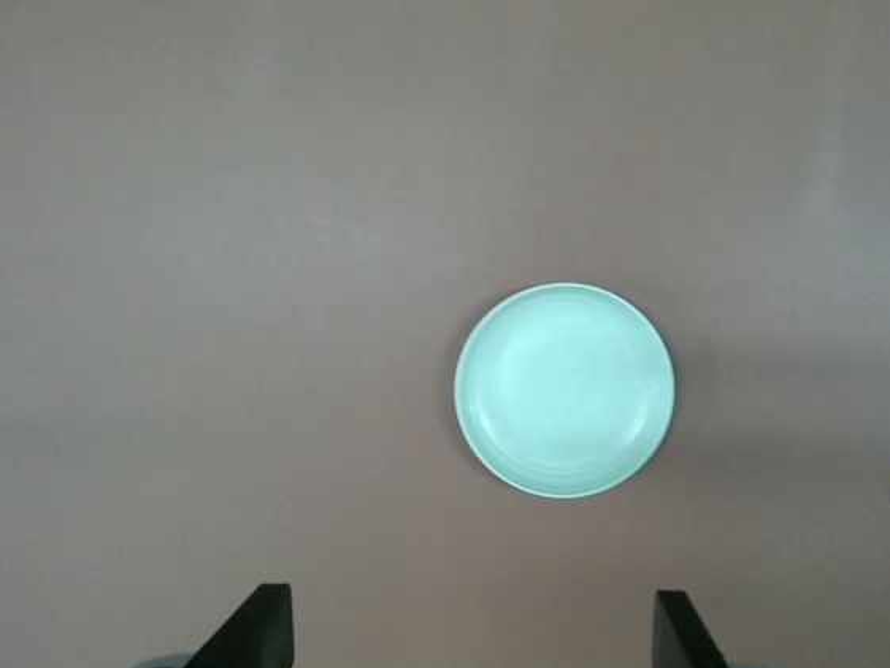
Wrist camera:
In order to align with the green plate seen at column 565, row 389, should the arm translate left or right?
right
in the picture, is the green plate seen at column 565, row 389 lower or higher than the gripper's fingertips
higher
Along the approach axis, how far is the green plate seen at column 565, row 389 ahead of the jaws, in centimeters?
42.3 centimeters
